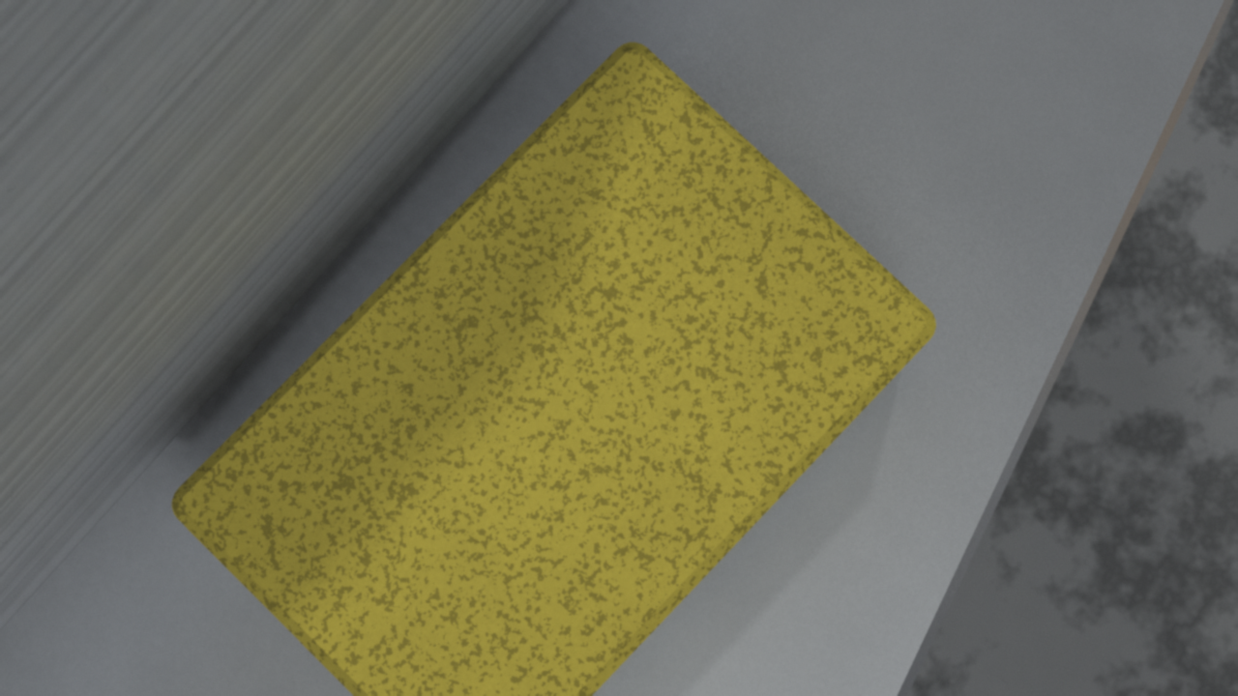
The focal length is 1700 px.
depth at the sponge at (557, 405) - 274 millimeters
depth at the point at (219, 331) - 283 millimeters
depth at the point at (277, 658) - 300 millimeters
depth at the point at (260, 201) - 255 millimeters
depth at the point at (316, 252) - 297 millimeters
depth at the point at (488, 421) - 274 millimeters
